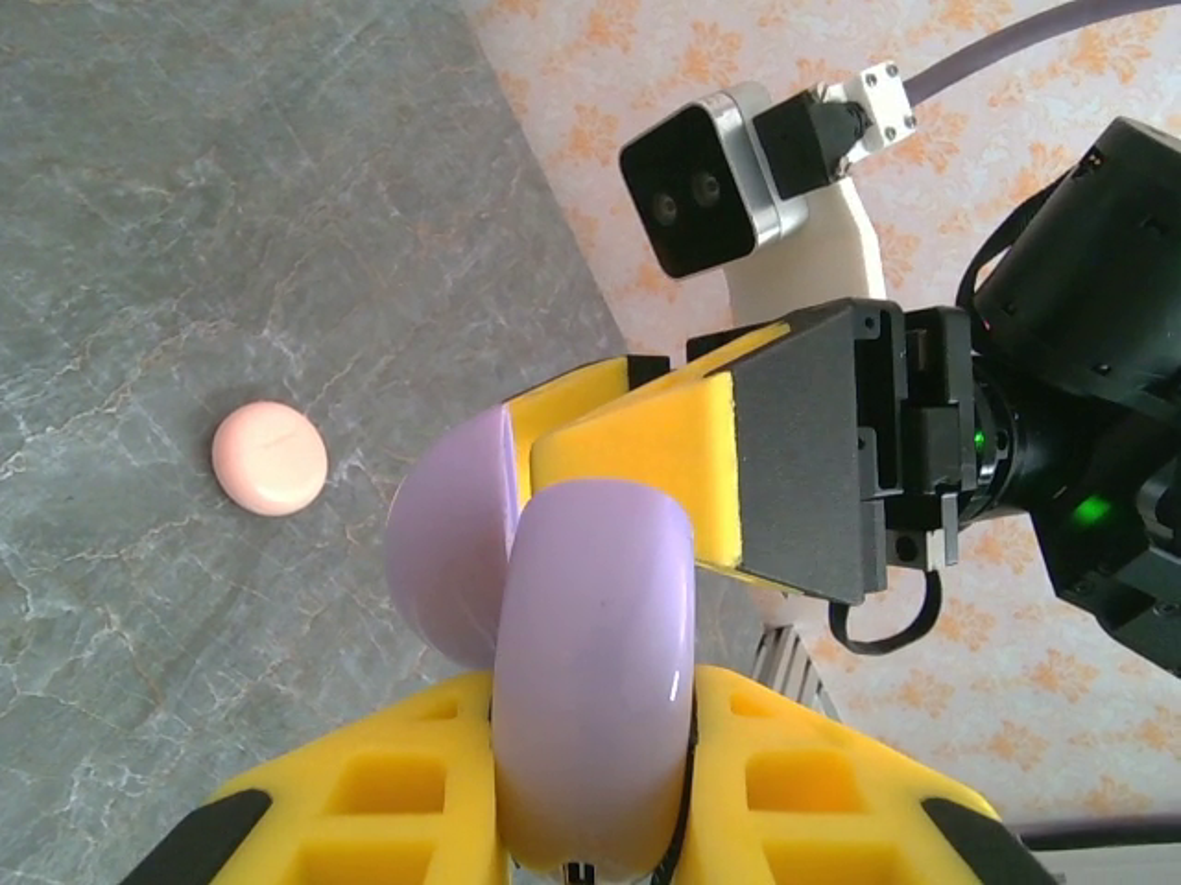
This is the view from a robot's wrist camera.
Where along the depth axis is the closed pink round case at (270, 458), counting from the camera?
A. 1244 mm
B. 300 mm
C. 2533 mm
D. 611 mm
B
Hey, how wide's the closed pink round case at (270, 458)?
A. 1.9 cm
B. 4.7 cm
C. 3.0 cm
B
